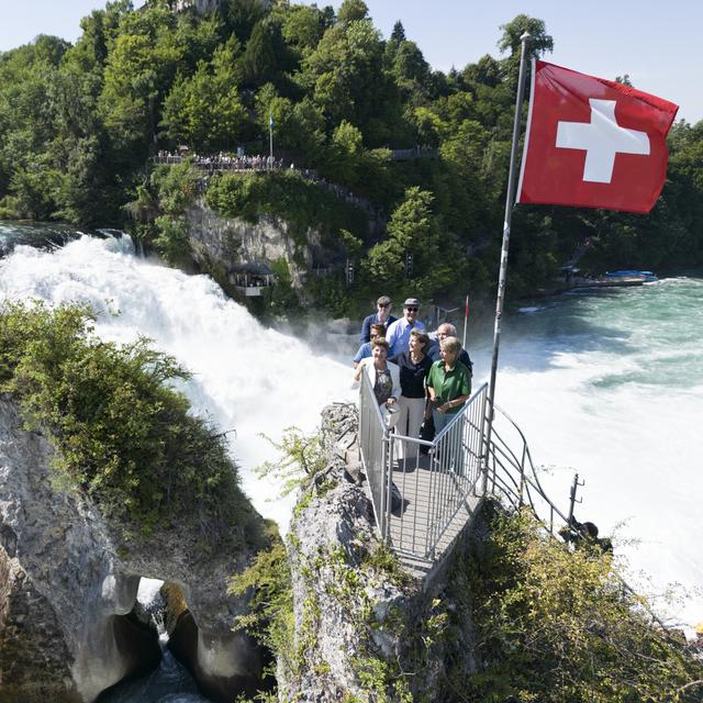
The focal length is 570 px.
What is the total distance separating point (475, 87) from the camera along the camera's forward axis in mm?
66750

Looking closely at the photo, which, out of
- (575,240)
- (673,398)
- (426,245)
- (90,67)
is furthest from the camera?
(575,240)

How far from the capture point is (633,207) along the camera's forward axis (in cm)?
708

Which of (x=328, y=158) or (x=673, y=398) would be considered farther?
(x=328, y=158)

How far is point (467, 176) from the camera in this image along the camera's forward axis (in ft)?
147

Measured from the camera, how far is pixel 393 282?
32.1 m

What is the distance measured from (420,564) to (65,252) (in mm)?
24227

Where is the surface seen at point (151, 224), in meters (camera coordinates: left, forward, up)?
(11.31, 32.12, 7.16)

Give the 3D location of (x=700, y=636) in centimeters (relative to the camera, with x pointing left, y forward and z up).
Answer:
(-701, 1145, -573)

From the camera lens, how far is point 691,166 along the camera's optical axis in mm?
63469

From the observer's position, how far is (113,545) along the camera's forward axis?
948cm

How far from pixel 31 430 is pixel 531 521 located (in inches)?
307

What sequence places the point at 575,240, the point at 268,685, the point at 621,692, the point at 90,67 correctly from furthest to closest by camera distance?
the point at 575,240
the point at 90,67
the point at 268,685
the point at 621,692

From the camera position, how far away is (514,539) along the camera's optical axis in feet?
23.4

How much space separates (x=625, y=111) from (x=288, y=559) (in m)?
7.36

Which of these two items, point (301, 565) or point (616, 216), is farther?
point (616, 216)

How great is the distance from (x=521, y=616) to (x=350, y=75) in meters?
40.0

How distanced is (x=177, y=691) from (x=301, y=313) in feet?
71.0

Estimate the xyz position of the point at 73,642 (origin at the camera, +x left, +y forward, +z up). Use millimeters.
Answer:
(5229, 10695, -5456)

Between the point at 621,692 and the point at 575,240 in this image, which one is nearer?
the point at 621,692

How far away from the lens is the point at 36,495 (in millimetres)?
10016

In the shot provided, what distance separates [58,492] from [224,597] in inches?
135

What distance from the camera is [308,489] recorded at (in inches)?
284
